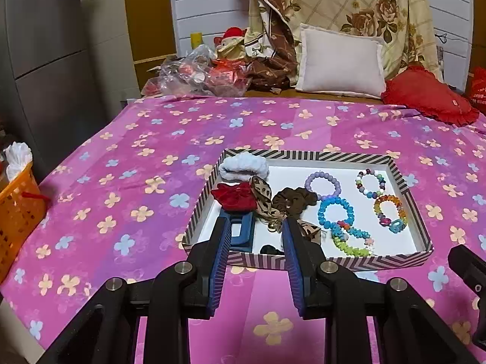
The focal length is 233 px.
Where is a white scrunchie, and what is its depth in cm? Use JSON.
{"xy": [244, 166], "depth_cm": 39.5}
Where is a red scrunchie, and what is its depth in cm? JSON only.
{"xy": [233, 195], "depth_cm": 33.3}
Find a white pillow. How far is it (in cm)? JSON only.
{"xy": [340, 63], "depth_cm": 90.6}
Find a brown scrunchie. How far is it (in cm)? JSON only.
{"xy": [295, 199], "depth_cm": 33.3}
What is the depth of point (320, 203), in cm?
35.8
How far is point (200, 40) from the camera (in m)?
1.110
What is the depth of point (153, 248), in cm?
30.6
